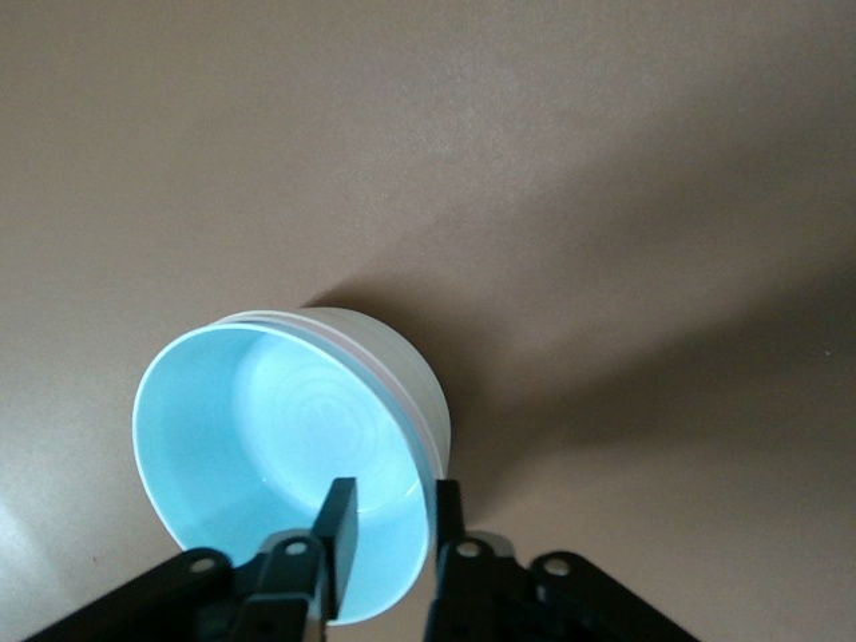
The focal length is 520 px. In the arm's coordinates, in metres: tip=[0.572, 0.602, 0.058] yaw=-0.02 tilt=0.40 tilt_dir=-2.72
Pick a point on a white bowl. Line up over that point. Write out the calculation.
White bowl: at (392, 352)
Spot straight below the gripper: (454, 428)
Offset right in the image ≈ -0.014 m
Offset up in the image ≈ 0.042 m
Image right, in the arm's axes = (cos(yaw), sin(yaw)) = (cos(-0.02), sin(-0.02)) = (1.000, -0.020)
Image up, in the arm's axes = (-sin(yaw), cos(yaw)) = (0.020, 1.000)
Move = offset right × image right + offset up × image up = -0.014 × (1.000, -0.020) + 0.042 × (0.020, 1.000) = (-0.013, 0.042) m
Goal = tip + move = (0.572, 0.602) + (-0.013, 0.042) = (0.559, 0.644) m
Length of the move = √((-0.013)² + 0.042²) = 0.044 m
Already lined up (within 0.02 m)? 0.044 ≥ 0.02, so no
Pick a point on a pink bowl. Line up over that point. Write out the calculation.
Pink bowl: at (419, 416)
Spot straight below the gripper: (454, 428)
Offset right in the image ≈ 0.004 m
Offset up in the image ≈ 0.029 m
Image right, in the arm's axes = (cos(yaw), sin(yaw)) = (cos(-0.02), sin(-0.02)) = (1.000, -0.020)
Image up, in the arm's axes = (-sin(yaw), cos(yaw)) = (0.020, 1.000)
Move = offset right × image right + offset up × image up = 0.004 × (1.000, -0.020) + 0.029 × (0.020, 1.000) = (0.005, 0.029) m
Goal = tip + move = (0.572, 0.602) + (0.005, 0.029) = (0.577, 0.631) m
Length of the move = √(0.005² + 0.029²) = 0.029 m
Already lined up (within 0.02 m)? 0.029 ≥ 0.02, so no
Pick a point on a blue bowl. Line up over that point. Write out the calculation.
Blue bowl: at (268, 440)
Spot straight below the gripper: (454, 428)
Offset right in the image ≈ -0.077 m
Offset up in the image ≈ -0.008 m
Image right, in the arm's axes = (cos(yaw), sin(yaw)) = (cos(-0.02), sin(-0.02)) = (1.000, -0.020)
Image up, in the arm's axes = (-sin(yaw), cos(yaw)) = (0.020, 1.000)
Move = offset right × image right + offset up × image up = -0.077 × (1.000, -0.020) + (-0.008) × (0.020, 1.000) = (-0.077, -0.006) m
Goal = tip + move = (0.572, 0.602) + (-0.077, -0.006) = (0.495, 0.596) m
Length of the move = √((-0.077)² + (-0.006)²) = 0.077 m
Already lined up (within 0.02 m)? 0.077 ≥ 0.02, so no
